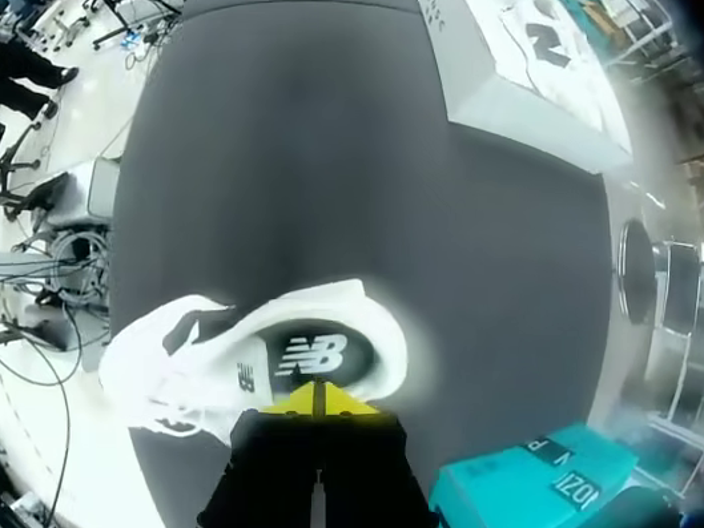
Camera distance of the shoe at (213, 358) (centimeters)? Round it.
I'd say 16cm.
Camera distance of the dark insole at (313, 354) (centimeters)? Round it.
I'd say 21cm.
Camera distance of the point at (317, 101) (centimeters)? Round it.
I'd say 26cm.
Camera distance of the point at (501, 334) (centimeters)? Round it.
I'd say 28cm.
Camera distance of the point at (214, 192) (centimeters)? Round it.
I'd say 24cm.
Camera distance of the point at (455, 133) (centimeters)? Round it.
I'd say 28cm.
